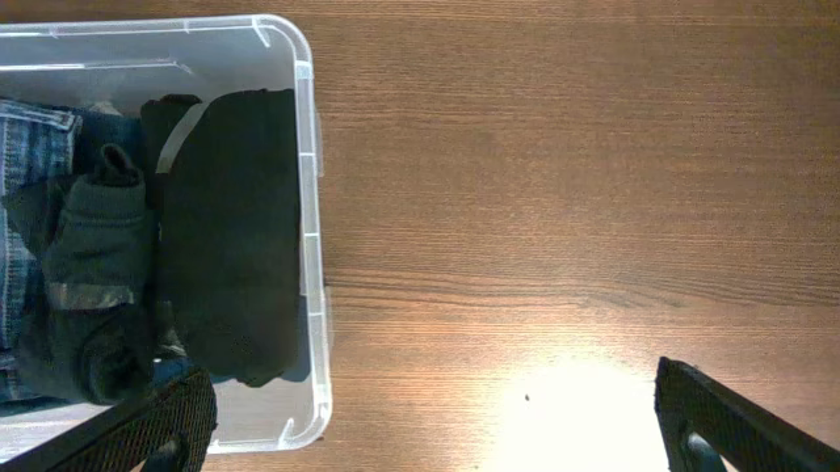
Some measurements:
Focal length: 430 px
**Question:** How far is the container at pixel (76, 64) from me, looking through this camera? No need to be exact. Use a full sentence.
**Answer:** Seen from the camera, the container lies at a depth of 29 cm.

**Question:** How far forward until the jaws are level with the garment at pixel (229, 260)? No need to be exact. Use a full sentence.
**Answer:** Ignoring sideways offset, the garment at pixel (229, 260) is ahead of the fingertips along the gripper's pointing direction by 16 cm.

**Question:** Say whether the arm needs to shift left or right to align with the container. Use a full sentence.
**Answer:** For alignment with the container, the direction of travel is left.

**Question:** Where's the garment at pixel (229, 260) relative to the claw, left or right? Use a full sentence.
**Answer:** To reach the garment at pixel (229, 260), the hand has to go left.

**Question:** how far up or down should you move the gripper, in its own frame, to line up on the container? No need to be exact. Use a full sentence.
**Answer:** In the wrist camera image, the vertical offset of the container from the gripper's pointing line is 6 cm up.

